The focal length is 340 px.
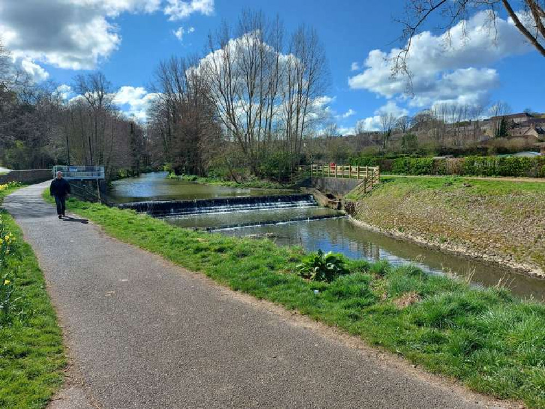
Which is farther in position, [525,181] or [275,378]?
[525,181]

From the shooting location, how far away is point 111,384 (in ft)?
9.90

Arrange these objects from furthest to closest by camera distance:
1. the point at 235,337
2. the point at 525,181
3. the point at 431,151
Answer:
the point at 431,151, the point at 525,181, the point at 235,337

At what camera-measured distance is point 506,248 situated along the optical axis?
11.7 metres

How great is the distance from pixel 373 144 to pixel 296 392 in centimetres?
7672

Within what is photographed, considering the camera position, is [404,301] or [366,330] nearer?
[366,330]

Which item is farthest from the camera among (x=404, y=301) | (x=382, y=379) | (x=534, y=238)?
(x=534, y=238)

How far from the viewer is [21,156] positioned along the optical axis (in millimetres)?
35531

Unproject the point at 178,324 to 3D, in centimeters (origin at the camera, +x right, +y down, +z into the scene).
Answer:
(-118, 150, 420)

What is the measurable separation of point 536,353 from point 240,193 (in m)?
28.1

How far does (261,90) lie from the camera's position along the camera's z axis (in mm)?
35562

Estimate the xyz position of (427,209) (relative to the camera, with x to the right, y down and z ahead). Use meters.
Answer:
(7.66, 0.26, 16.53)

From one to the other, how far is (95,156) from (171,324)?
30.6 meters

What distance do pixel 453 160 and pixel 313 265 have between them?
20.3 metres

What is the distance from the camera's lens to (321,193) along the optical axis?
26.7 metres

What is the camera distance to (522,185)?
14781mm

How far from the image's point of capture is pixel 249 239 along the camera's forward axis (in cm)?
966

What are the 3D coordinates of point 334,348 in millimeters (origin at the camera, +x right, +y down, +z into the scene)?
(664, 1554, 3615)

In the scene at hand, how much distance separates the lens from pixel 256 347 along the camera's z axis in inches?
143

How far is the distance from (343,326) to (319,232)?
41.9 feet

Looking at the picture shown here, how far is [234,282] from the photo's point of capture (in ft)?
18.4

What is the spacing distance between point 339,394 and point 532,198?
1413 cm

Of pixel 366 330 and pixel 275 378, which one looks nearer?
pixel 275 378
